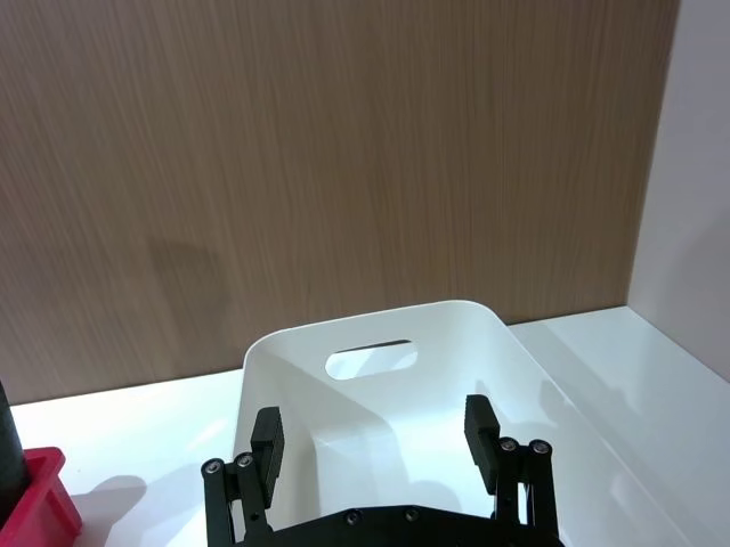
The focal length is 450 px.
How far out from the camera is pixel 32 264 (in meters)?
0.440

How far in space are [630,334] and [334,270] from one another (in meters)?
0.334

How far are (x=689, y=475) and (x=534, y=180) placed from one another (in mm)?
287

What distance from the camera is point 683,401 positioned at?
1.317ft

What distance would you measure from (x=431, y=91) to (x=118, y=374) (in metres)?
0.453

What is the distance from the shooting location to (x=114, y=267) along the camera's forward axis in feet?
1.479

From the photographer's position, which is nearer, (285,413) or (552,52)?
(285,413)

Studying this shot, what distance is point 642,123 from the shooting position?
443 millimetres

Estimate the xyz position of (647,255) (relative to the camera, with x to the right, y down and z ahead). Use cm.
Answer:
(31.2, -2.0, 48.9)

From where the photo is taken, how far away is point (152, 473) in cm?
40.0

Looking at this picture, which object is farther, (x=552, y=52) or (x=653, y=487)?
(x=552, y=52)

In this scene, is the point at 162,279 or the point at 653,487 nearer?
the point at 653,487

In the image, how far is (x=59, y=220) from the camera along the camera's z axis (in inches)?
16.69

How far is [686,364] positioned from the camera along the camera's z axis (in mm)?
442

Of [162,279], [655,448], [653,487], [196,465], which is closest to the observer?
[653,487]

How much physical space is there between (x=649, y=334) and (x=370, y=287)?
31.0 centimetres

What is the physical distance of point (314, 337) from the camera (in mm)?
365

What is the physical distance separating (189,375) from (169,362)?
0.091 feet

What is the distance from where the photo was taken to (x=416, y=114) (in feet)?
1.370

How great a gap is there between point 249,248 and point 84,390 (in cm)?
26.4

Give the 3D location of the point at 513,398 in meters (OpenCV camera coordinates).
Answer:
(0.111, 0.092, 0.331)

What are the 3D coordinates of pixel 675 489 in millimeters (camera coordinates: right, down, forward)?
(233, 161, 332)

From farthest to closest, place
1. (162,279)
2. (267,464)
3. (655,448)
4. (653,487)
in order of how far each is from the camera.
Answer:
1. (162,279)
2. (655,448)
3. (653,487)
4. (267,464)
